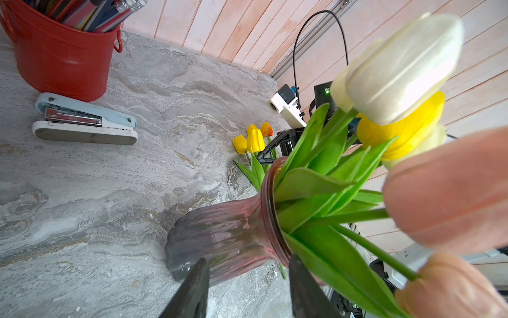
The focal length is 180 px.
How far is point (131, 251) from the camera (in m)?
0.233
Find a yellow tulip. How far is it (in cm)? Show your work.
Position in the image: (254, 136)
Edge pixels: (255, 126), (255, 151)
Size in pixels = 151 − 126 = 25 px
Real size ≈ 6.2 cm
Depth = focal length × real size / size in pixels = 180 × 6.2 / 25 = 44.6 cm
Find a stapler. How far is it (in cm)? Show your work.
Position in the image: (80, 122)
Edge pixels: (83, 142), (88, 103)
Size in pixels = √((88 − 83)² + (142 − 103)²) = 39 px
Real size ≈ 5.0 cm
Depth = focal length × real size / size in pixels = 180 × 5.0 / 39 = 23.1 cm
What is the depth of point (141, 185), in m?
0.272
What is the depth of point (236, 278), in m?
0.314
